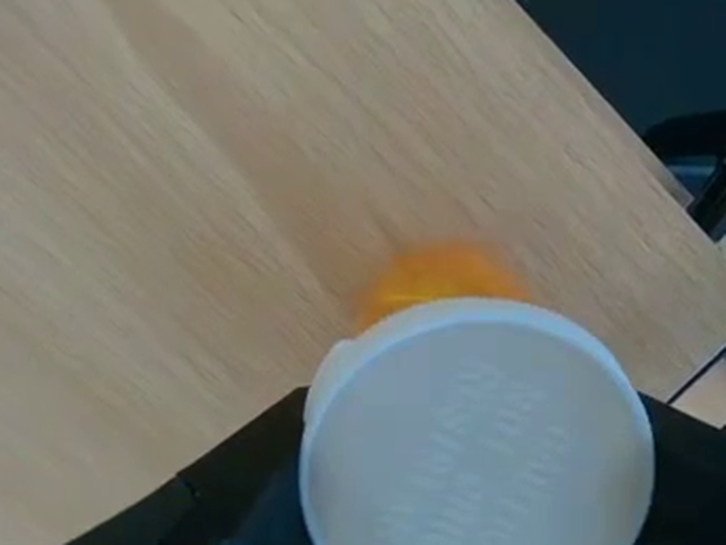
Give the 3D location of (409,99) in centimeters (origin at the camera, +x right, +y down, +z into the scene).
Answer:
(0.9, -3.4, 13.7)

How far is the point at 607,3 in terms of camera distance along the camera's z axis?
0.57 metres

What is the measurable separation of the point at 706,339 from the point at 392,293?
0.07m

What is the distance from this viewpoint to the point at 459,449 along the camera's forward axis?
7.8cm

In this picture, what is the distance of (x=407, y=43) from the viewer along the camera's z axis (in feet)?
0.44

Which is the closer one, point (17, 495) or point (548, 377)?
point (548, 377)

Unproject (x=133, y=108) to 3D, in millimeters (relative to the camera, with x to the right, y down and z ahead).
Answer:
(-46, -33, 139)

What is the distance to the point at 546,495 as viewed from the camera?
0.08 m

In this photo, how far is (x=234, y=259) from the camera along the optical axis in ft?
0.47

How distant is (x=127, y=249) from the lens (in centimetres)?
14.4

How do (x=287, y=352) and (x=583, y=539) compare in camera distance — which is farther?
(x=287, y=352)

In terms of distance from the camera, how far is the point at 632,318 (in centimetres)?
14.4

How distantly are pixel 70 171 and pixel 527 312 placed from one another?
10.5 centimetres

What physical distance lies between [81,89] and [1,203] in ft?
0.10

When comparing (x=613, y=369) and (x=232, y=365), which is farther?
(x=232, y=365)

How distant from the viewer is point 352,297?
145 millimetres

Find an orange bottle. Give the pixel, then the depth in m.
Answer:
[474,457], 0.078 m

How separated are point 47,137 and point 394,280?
7.7cm
